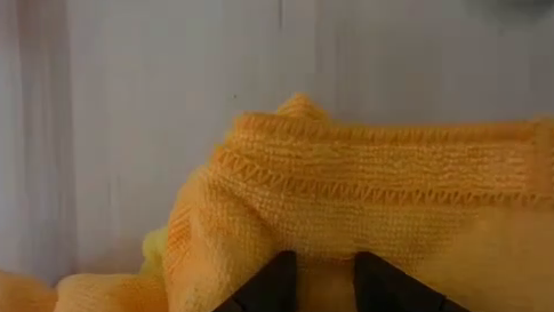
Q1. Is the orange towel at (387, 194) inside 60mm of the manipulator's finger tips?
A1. Yes

